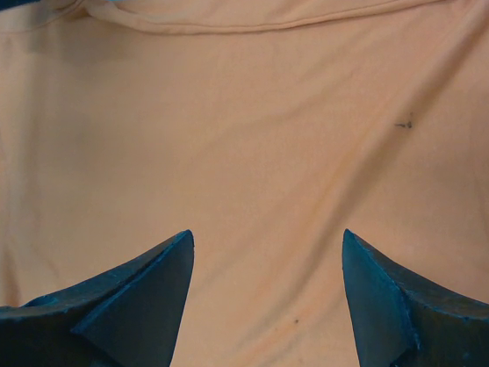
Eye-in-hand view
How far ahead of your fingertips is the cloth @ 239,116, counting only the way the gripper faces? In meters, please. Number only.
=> 0.162
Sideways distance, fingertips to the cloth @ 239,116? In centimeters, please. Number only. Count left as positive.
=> +3.0
